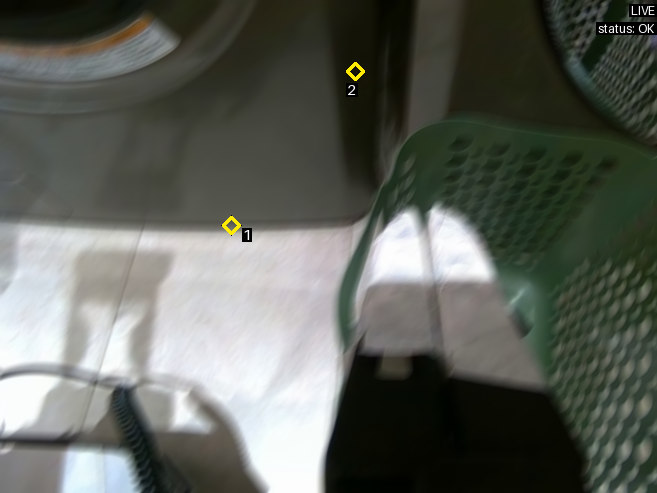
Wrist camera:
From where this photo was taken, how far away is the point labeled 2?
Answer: 0.500 m from the camera.
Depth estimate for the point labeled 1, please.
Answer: Its depth is about 0.816 m.
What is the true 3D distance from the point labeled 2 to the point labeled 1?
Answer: 0.395 m or so.
